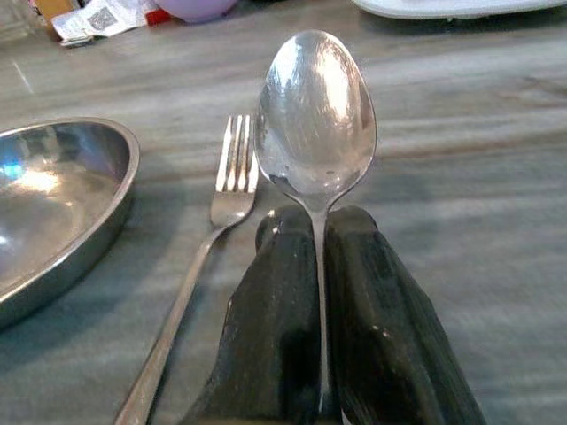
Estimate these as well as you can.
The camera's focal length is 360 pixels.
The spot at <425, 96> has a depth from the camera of 23.8 cm.
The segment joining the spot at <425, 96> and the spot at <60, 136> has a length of 22.5 cm.
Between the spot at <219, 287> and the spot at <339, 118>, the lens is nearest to the spot at <339, 118>.
